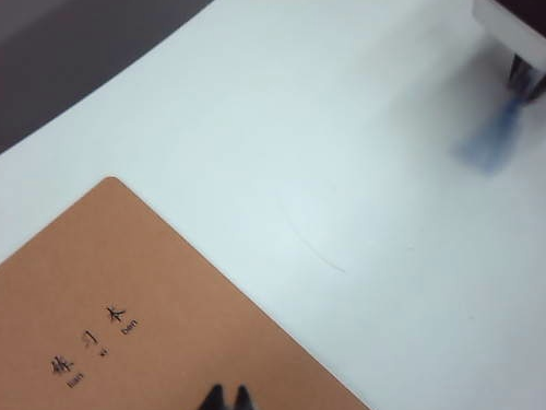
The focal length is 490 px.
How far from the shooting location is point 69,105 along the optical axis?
0.891 m

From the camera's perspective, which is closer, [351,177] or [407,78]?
[351,177]

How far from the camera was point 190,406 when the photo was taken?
0.303 metres

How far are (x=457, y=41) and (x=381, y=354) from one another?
0.281 m

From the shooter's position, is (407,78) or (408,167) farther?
(407,78)

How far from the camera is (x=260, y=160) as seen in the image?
0.379 metres

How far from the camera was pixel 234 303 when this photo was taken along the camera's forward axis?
1.088 ft

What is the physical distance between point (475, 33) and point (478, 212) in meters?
0.174

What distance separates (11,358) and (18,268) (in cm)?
5.8

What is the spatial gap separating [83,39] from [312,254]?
0.649 m

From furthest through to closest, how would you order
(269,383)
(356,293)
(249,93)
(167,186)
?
(249,93) → (167,186) → (356,293) → (269,383)

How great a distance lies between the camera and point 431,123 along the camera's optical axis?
40.1cm

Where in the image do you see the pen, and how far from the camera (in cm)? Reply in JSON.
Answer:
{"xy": [490, 140], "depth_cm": 39.6}

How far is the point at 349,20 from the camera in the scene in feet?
1.441

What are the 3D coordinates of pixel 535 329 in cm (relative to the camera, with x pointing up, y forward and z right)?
(-8.5, 33.7, 17.8)

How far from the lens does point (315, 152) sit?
0.384m

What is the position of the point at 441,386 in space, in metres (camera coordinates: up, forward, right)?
(-0.116, 0.319, 0.108)

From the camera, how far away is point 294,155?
1.255ft
